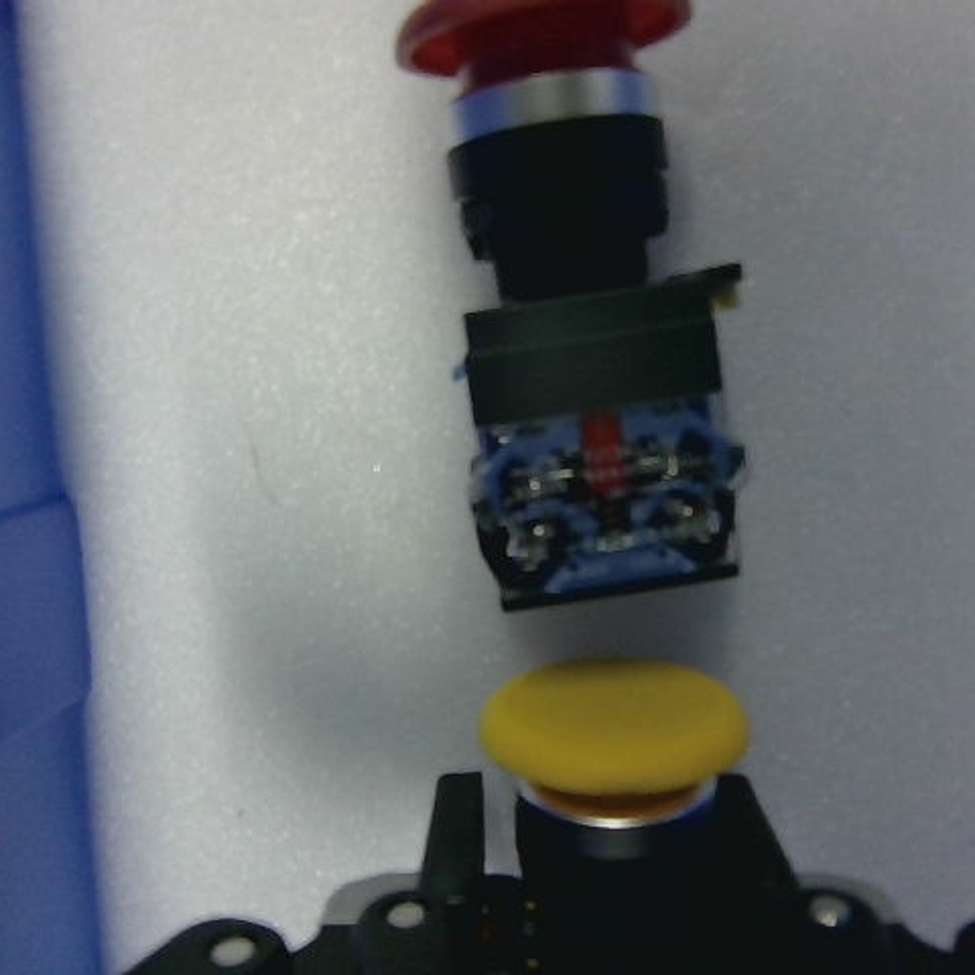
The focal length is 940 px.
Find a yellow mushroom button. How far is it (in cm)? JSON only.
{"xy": [583, 726], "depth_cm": 13.0}
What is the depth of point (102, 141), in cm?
14.5
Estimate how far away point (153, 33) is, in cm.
14.2
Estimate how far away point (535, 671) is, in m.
0.15
